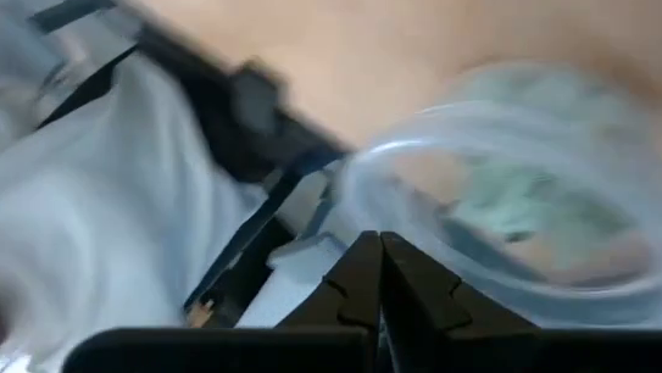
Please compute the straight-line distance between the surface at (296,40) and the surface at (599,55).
My estimate is 0.128 m.

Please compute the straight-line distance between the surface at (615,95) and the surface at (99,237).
My estimate is 0.571 m.

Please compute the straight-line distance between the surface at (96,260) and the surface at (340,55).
My estimate is 0.483 m.

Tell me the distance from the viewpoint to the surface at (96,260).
Approximately 0.520 m.

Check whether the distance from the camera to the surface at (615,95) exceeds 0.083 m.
Yep

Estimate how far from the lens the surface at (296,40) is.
I'd estimate 0.193 m.

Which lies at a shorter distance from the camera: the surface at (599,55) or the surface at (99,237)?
the surface at (599,55)

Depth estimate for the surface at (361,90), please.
Around 0.199 m.

